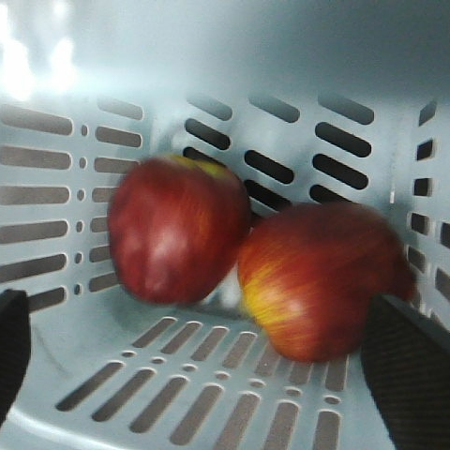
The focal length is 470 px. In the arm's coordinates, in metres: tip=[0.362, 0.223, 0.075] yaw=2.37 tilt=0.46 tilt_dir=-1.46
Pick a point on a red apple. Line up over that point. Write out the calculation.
Red apple: pixel (179, 213)
Going straight down, the gripper lands at: (282, 259)
Offset right in the picture ~ -0.048 m
Offset up in the picture ~ 0.020 m
Picture right, in the arm's axes = (cos(yaw), sin(yaw)) = (cos(2.37), sin(2.37)) = (-0.717, 0.697)
Picture up, in the arm's axes = (-sin(yaw), cos(yaw)) = (-0.697, -0.717)
Move = offset right * picture right + offset up * picture up = -0.048 * (-0.717, 0.697) + 0.020 * (-0.697, -0.717) = (0.020, -0.048) m
Goal = tip + move = (0.362, 0.223) + (0.020, -0.048) = (0.382, 0.175) m
Length of the move = sqrt(0.020**2 + (-0.048)**2) = 0.052 m
Lined up before moving (within 0.02 m)? 0.052 >= 0.02, so no
